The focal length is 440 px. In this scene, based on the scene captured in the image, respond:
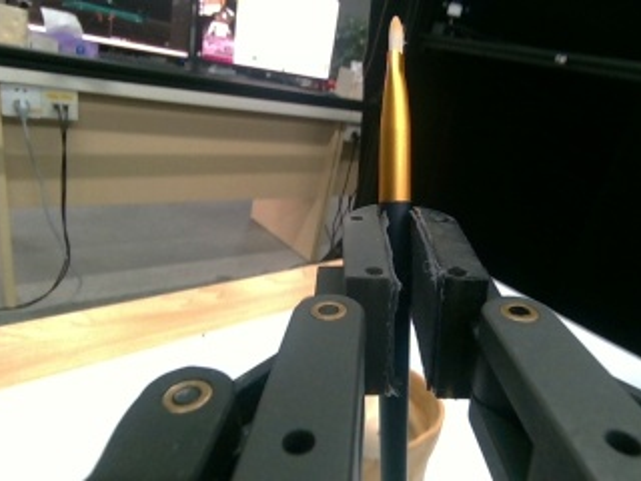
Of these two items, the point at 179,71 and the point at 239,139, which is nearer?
the point at 179,71

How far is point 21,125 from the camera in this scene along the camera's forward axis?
1257 mm

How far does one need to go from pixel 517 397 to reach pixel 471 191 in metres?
1.346

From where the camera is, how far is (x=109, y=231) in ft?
6.735

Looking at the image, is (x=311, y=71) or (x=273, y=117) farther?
(x=311, y=71)

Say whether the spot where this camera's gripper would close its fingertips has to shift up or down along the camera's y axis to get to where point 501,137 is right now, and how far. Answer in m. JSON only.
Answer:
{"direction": "up", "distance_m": 0.302}

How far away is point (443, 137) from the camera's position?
138.1 centimetres

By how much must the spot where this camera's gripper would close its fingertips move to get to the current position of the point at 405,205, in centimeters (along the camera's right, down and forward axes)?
(0.4, -1.1, 0.3)

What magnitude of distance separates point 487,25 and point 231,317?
4.184ft

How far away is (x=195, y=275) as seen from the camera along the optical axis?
1.837m

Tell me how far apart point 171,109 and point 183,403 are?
1543 mm

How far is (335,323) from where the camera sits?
7.1cm

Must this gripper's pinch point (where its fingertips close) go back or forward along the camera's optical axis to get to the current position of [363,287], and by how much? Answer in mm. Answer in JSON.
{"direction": "back", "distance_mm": 29}

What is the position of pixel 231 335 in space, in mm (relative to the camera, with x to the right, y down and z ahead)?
(-76, 82, 379)

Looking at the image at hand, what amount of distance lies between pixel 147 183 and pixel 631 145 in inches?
56.48

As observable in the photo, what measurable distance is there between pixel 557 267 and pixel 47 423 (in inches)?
46.41

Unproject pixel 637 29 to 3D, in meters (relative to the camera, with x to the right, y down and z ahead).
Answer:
(0.769, -0.513, 0.991)

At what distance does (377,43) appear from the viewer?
1.430 metres

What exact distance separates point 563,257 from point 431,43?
768 millimetres

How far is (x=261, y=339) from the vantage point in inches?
15.00

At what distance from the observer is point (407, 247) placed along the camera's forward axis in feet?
0.350

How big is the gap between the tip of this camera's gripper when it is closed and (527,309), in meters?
0.043

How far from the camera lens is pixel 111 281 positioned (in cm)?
168.5

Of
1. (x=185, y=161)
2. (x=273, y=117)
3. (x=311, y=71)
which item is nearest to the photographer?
(x=185, y=161)

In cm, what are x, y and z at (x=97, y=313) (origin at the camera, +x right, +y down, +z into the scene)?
(-19.9, 6.5, 40.2)

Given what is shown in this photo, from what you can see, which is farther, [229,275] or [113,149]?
[229,275]

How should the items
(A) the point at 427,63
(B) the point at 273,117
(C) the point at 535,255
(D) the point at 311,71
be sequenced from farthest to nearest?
(D) the point at 311,71 > (B) the point at 273,117 > (A) the point at 427,63 > (C) the point at 535,255
